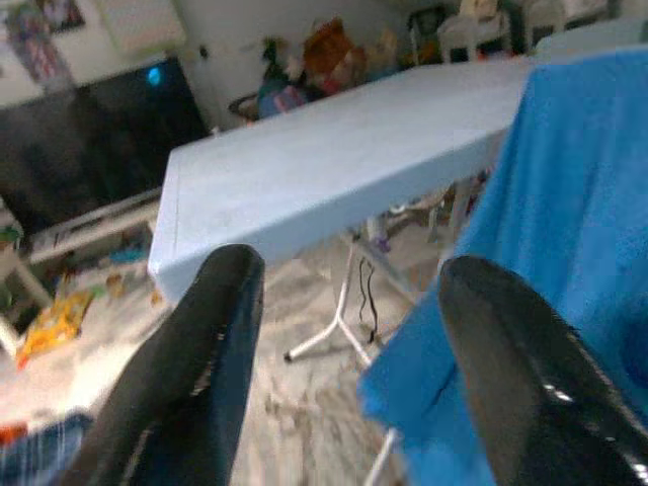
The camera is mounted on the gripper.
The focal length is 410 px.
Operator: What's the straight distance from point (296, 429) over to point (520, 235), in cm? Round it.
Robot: Best guess: 89 centimeters.
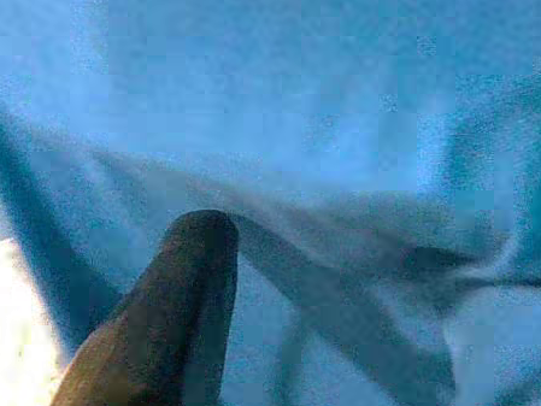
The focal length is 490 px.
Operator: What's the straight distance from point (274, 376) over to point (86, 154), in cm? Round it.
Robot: Best guess: 7 centimeters.
